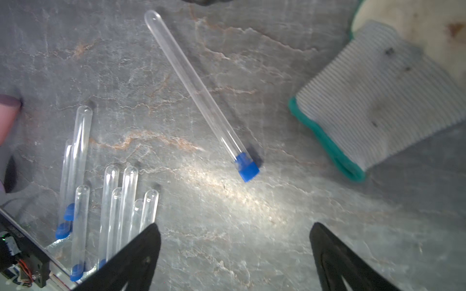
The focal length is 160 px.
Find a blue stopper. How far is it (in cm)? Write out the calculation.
Position in the image: (248, 170)
Edges: (238, 155), (253, 177)
Span in pixels = √((253 − 238)² + (177 − 155)²) = 27 px
Physical span ≈ 2.1 cm
Distance from the camera = focal length × physical span / span in pixels = 160 × 2.1 / 27 = 12.4 cm
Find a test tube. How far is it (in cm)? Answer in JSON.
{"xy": [83, 120], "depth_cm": 20.0}
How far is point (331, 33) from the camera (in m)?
0.110
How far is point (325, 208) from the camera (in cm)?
12.9
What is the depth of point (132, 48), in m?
0.164
